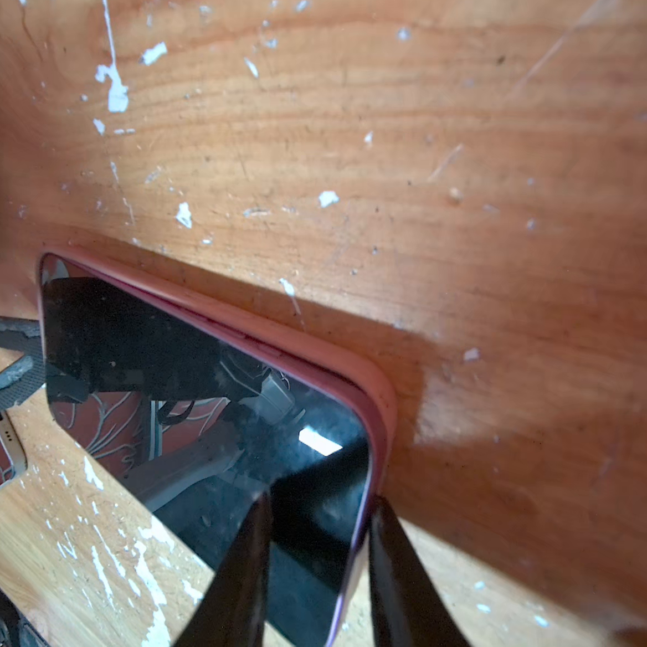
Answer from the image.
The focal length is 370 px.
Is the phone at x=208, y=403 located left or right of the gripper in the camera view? Left
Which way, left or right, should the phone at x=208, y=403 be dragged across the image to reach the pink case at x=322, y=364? Right
